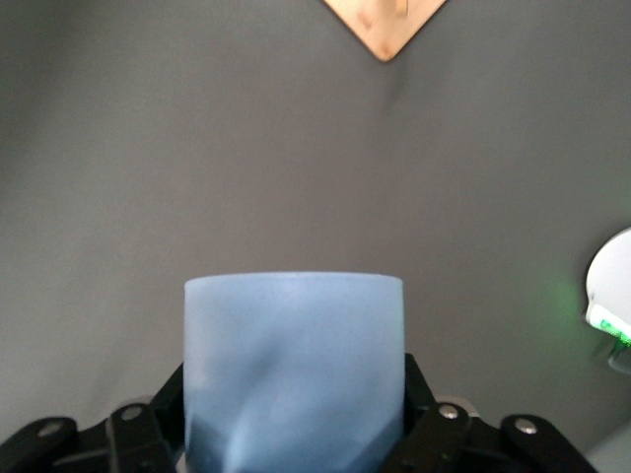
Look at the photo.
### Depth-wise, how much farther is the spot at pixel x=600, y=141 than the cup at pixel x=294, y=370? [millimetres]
~384 mm

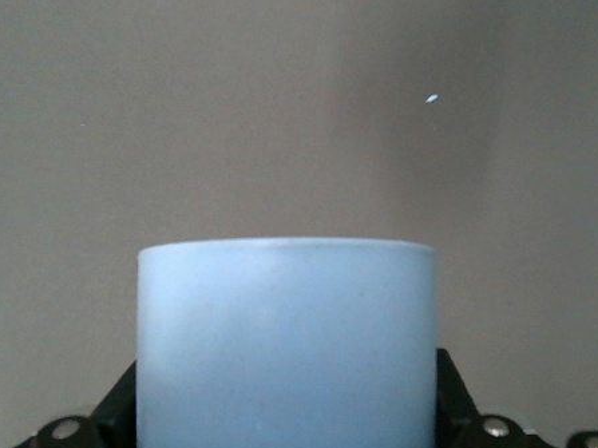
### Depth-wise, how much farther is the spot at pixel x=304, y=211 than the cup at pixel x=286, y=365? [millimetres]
~249 mm

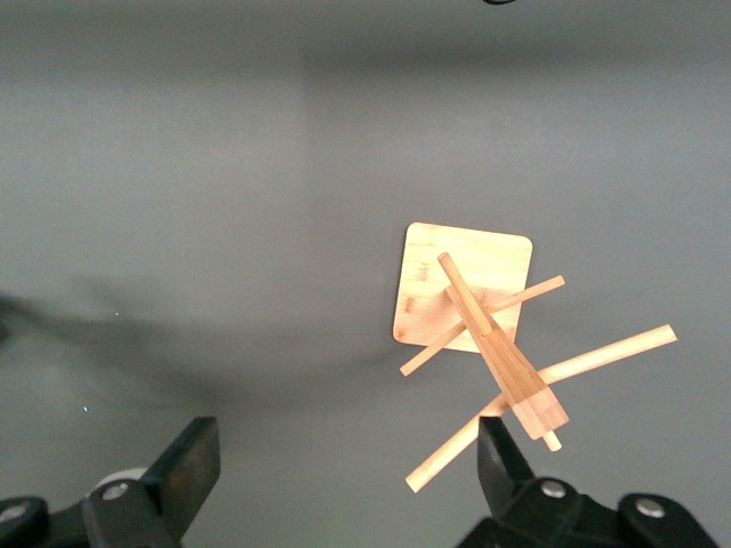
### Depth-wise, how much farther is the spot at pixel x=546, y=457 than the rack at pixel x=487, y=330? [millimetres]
~264 mm

